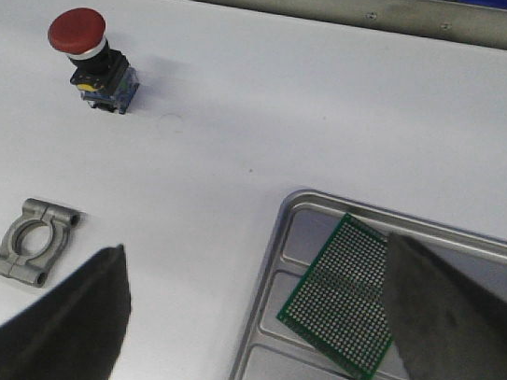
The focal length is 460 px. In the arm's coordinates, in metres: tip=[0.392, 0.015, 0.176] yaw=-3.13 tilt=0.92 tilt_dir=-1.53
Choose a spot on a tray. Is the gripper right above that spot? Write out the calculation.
Tray: pixel (274, 357)
Where the gripper would land: (270, 366)
Offset right in the image ≈ 0.002 m
Offset up in the image ≈ 0.004 m
Image right, in the arm's axes = (cos(yaw), sin(yaw)) = (cos(-3.13), sin(-3.13)) = (-1.000, -0.012)
Image up, in the arm's axes = (-sin(yaw), cos(yaw)) = (0.012, -1.000)
Move = offset right × image right + offset up × image up = 0.002 × (-1.000, -0.012) + 0.004 × (0.012, -1.000) = (-0.002, -0.004) m
Target = tip + move = (0.392, 0.015) + (-0.002, -0.004) = (0.390, 0.011) m
Distance to move = √((-0.002)² + (-0.004)²) = 0.004 m
Lined up (within 0.02 m)? 0.004 < 0.02, so yes
